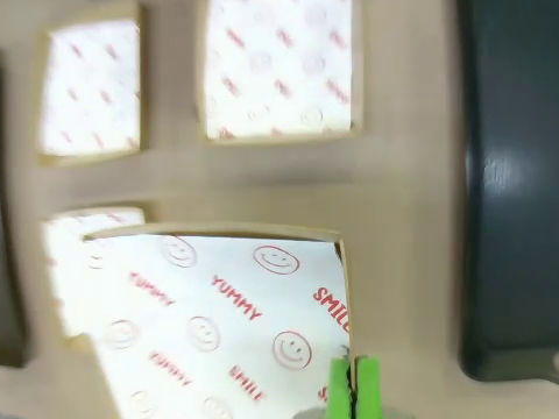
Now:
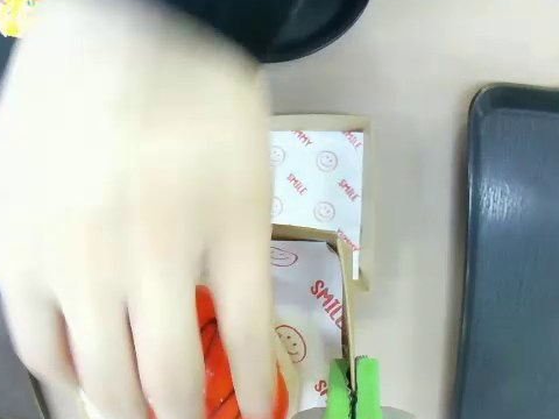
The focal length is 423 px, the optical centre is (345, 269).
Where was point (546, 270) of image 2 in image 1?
[555, 131]
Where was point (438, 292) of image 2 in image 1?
[437, 152]
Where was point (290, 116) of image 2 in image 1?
out of view
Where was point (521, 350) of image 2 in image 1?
[537, 225]
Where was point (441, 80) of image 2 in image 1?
out of view
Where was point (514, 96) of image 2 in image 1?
out of view
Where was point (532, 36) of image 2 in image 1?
out of view
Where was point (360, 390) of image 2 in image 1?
on the gripper
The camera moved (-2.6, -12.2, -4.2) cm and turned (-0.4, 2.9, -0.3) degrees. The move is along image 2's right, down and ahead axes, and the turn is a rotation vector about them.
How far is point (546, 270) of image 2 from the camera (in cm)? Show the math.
In image 1: (555, 131)
Lens distortion: too large to triangulate
Depth ≈ 37.3 cm
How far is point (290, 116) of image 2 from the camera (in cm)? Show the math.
In image 1: out of view, so can't triangulate
Depth ≈ 33.7 cm
